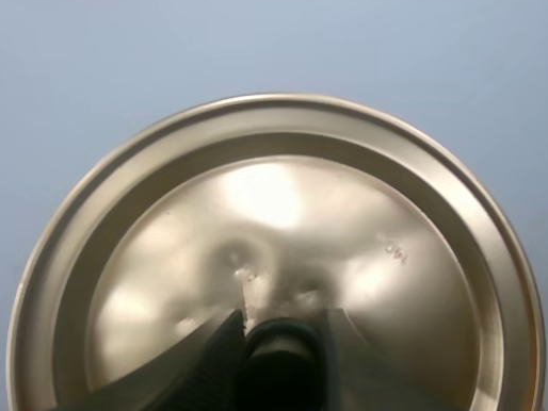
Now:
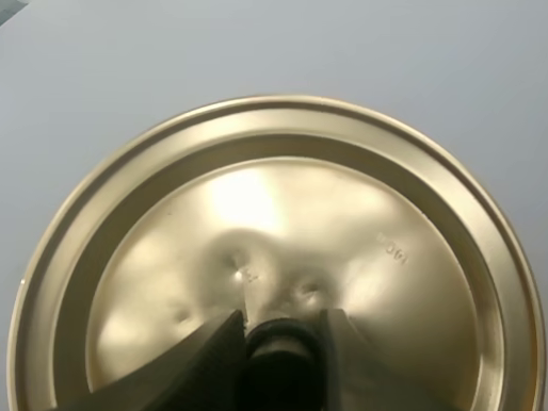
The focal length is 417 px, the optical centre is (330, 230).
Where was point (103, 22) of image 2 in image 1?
[17, 7]
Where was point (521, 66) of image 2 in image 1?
[456, 108]
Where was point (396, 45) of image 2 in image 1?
[335, 72]
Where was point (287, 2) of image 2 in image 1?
[226, 15]
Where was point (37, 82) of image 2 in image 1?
out of view
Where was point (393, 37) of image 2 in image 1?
[333, 64]
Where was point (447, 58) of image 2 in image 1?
[385, 91]
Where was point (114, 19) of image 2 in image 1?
[31, 5]
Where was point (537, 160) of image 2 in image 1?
hidden
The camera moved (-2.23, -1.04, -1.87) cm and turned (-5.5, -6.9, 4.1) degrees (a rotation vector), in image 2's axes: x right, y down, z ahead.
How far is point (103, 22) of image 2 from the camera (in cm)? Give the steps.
Match in image 1: (17, 7)
Lens distortion: small
Corrected for the turn = (17, 7) rotated by (5.5, 6.9, -4.1) degrees = (60, -5)
Parallax in x = 60 - 103 = -43 px
Pixels from centre = 60 - 330 = -270 px
Depth = (focal length * move right - pixels from centre * move ahead) / parallax = (417 * (-2.23) - (-270) * (-1.87)) / (-43) = (-929.91 - 504.9) / (-43) = -1434.81 / (-43) = 33.4 cm
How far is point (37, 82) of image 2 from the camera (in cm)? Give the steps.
Match in image 1: out of view, so can't triangulate
Depth by eye: about 33.6 cm
